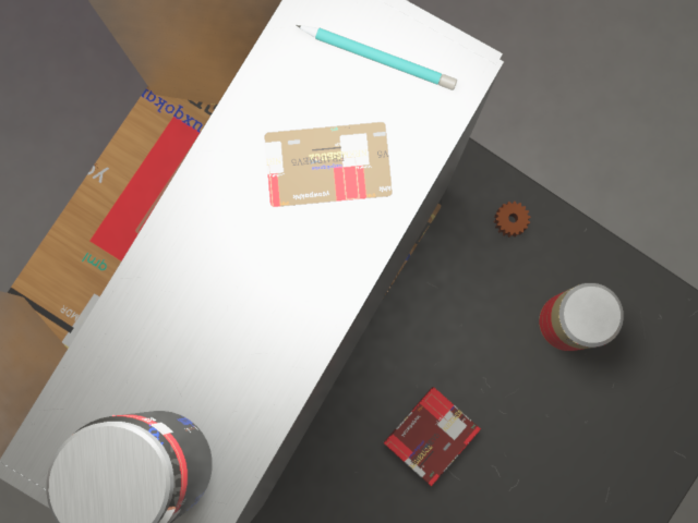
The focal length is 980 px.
Give the depth of the spot at pixel [397, 242] relative to the camera.
A. 0.48 m B. 0.68 m
B
Depth to the box at [432, 436], please.
A. 1.08 m B. 2.31 m
A
How far is the card at [327, 165] located from the jar at [130, 470]?
A. 0.18 m B. 0.58 m C. 0.26 m D. 0.39 m
C
What's the distance from my viewpoint to the card at [327, 165]?
A. 0.69 m B. 0.47 m
A
What distance separates the pen at [381, 57] from the camera?
A. 0.69 m B. 0.37 m
A
